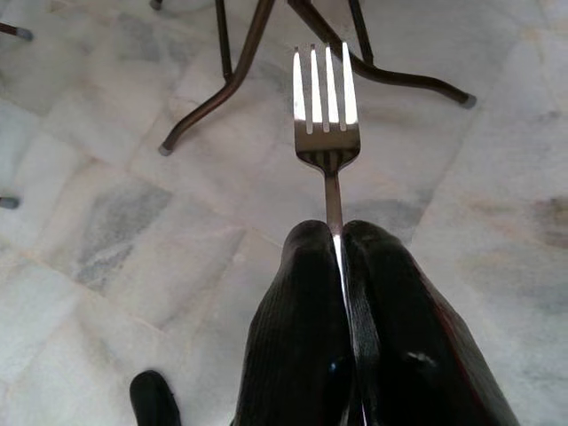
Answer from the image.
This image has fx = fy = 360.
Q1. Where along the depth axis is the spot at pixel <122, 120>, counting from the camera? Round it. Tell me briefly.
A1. Somewhere near 86 cm.

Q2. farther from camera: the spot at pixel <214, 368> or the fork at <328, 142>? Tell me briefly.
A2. The more distant is the spot at pixel <214, 368>.

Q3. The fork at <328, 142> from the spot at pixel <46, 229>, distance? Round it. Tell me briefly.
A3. approx 90 cm

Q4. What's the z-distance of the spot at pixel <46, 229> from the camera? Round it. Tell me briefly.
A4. 82 cm, roughly.

